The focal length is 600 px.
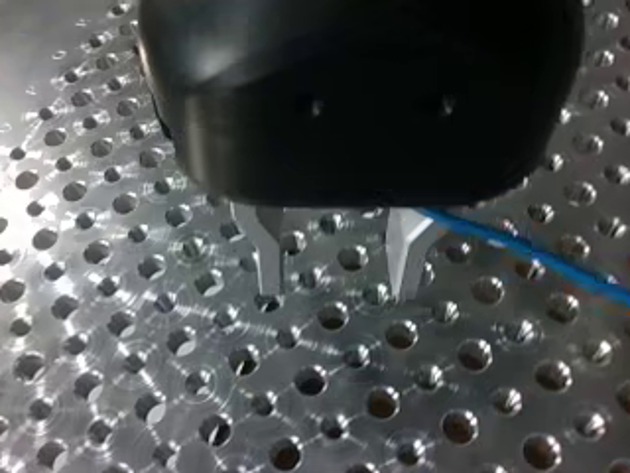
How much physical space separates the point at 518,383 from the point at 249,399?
72 millimetres

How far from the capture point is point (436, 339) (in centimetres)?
16.7

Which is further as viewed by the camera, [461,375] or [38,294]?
[38,294]

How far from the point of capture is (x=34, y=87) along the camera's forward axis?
0.779 ft

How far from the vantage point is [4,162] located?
8.57 inches

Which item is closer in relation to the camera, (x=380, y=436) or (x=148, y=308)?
(x=380, y=436)

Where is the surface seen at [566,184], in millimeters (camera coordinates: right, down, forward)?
(78, -16, 190)

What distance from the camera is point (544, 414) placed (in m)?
0.15

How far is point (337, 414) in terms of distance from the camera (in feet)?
0.52

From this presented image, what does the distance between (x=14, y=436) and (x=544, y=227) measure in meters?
0.16

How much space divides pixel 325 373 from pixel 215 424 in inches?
1.30

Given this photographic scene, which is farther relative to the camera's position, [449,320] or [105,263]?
[105,263]

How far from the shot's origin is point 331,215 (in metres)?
0.19

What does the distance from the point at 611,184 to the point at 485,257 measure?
0.05 m

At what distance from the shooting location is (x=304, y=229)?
0.19 meters

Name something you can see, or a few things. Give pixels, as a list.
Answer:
- cable (562, 269)

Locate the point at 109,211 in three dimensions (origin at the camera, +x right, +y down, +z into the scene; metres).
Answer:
(-0.070, -0.008, 0.202)

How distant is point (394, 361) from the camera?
16.5 cm
